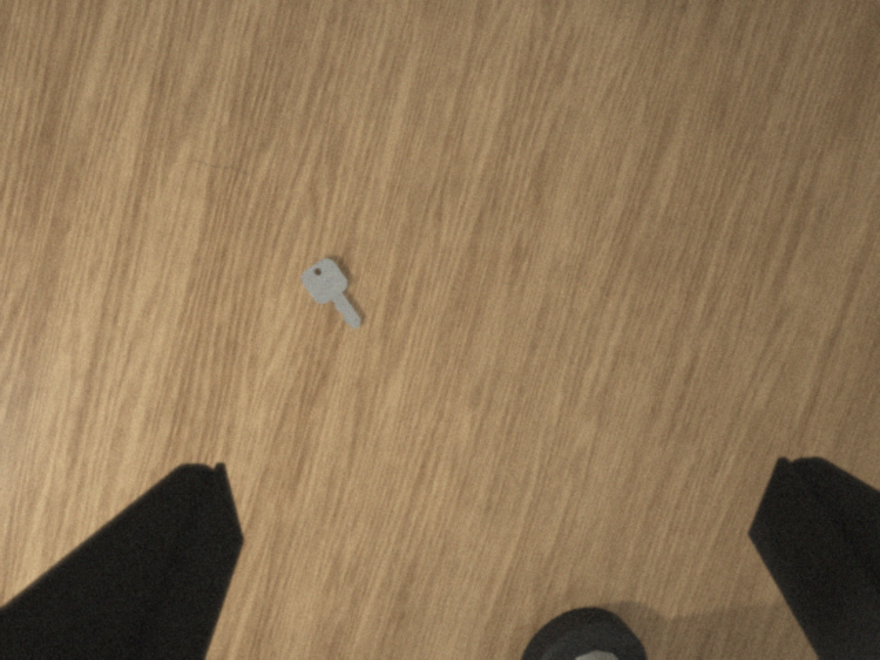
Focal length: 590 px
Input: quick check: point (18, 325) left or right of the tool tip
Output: left
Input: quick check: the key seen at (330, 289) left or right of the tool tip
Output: left
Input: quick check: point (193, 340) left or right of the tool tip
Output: left
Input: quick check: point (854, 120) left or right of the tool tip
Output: right
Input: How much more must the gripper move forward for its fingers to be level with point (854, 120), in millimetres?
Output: 342 millimetres
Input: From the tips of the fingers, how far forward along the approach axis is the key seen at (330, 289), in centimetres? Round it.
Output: 23 centimetres
